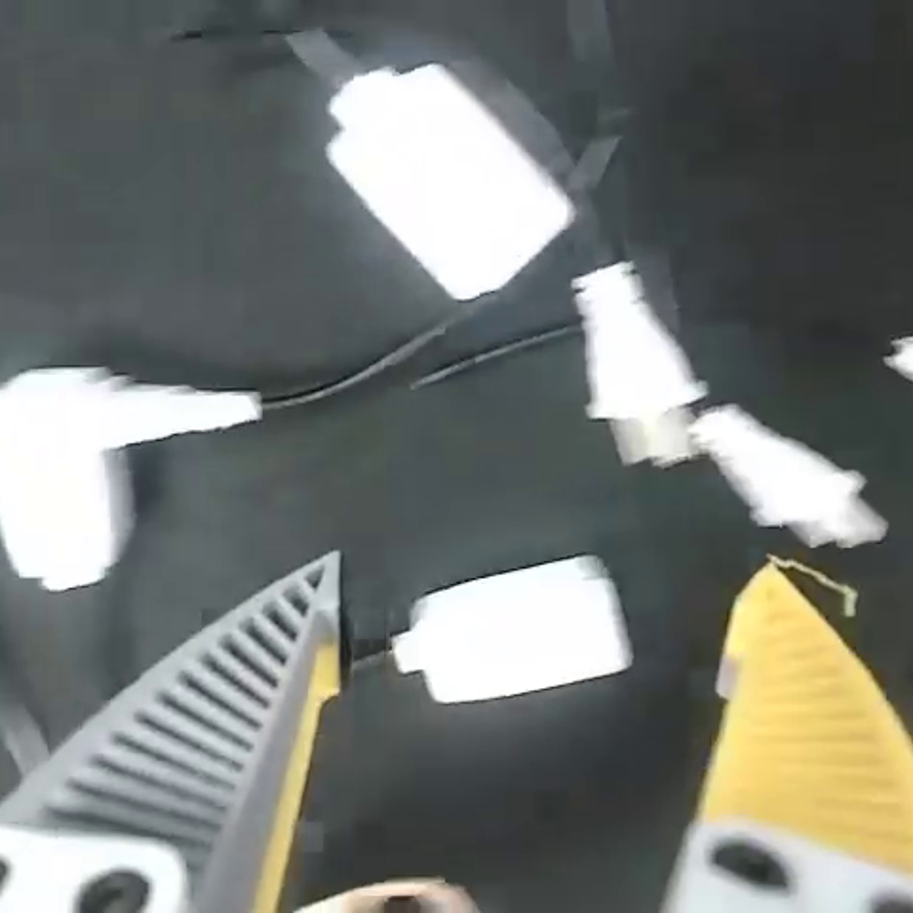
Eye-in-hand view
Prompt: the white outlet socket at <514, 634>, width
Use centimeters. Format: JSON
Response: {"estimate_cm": 3.5}

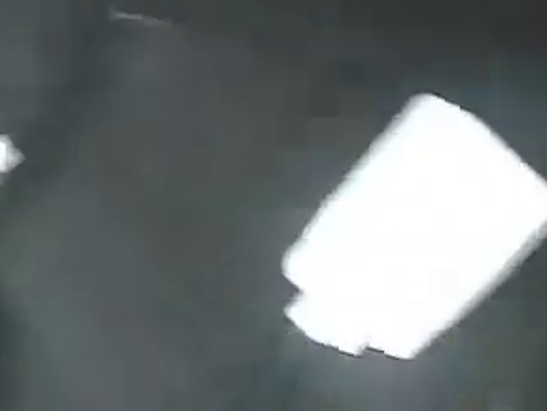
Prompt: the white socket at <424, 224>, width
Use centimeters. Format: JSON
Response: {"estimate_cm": 4.2}

